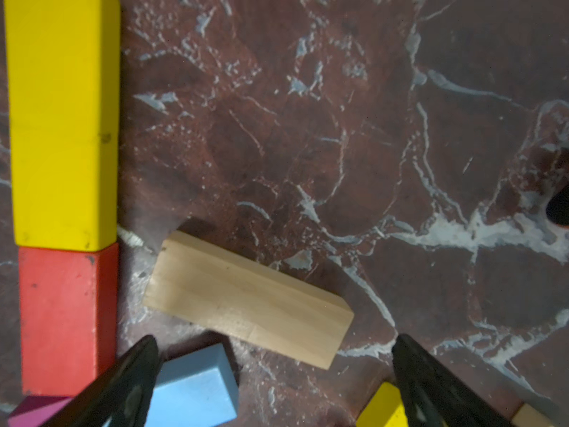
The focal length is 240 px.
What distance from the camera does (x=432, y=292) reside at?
5.27 inches

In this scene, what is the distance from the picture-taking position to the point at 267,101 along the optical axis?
105 millimetres

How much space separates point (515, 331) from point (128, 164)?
223 mm

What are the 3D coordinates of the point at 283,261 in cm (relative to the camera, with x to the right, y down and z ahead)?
(-0.1, 2.2, 11.9)

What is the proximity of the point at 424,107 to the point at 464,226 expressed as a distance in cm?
6.1

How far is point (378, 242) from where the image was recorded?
12.4 centimetres

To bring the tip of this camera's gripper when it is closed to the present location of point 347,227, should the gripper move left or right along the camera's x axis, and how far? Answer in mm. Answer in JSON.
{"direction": "right", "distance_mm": 34}

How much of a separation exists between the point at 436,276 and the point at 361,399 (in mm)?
77

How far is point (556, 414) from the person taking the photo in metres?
0.163

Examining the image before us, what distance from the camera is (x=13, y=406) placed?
0.365 feet

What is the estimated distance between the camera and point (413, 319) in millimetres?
135

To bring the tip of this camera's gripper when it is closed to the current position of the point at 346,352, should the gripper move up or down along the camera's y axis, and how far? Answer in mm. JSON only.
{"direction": "down", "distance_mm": 21}

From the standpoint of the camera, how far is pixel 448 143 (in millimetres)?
120

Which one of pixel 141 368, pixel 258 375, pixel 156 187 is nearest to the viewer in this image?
pixel 141 368

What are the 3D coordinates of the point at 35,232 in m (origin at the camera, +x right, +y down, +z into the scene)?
(-0.094, 0.007, 0.086)

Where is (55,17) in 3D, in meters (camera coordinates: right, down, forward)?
(-0.077, -0.061, 0.076)

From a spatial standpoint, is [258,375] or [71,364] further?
[258,375]

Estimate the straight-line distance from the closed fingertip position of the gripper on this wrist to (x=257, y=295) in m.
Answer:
0.020

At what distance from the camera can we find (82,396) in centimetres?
6.4

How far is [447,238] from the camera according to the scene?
0.129m

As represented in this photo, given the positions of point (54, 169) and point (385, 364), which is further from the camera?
point (385, 364)

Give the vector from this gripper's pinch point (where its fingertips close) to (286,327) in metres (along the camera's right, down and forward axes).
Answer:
(0.004, -0.001, 0.013)

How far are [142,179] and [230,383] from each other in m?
0.098

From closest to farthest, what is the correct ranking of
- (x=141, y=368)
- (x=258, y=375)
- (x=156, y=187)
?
(x=141, y=368) < (x=156, y=187) < (x=258, y=375)

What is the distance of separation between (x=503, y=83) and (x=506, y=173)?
0.041 meters

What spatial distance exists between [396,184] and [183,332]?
12.5cm

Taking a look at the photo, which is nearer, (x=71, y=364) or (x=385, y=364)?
(x=71, y=364)
